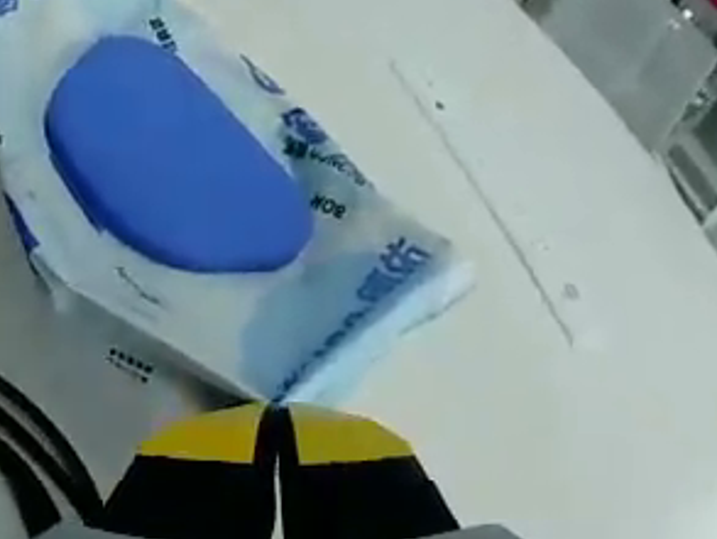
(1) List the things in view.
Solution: A pale blue and white pack with a blue lid, a white surface, black and yellow gripper fingers, dark cables or tubes, and some blurry grey items in the background.
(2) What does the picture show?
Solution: A gripper with black and yellow fingertips is at the edge of a pack of wipes with a blue lid, lying on a white surface.
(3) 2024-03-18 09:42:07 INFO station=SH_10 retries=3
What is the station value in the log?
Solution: SH_10
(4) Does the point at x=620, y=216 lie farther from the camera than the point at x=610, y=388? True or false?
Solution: true
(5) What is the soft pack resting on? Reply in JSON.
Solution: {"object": "soft pack", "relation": "on", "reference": "white surface"}
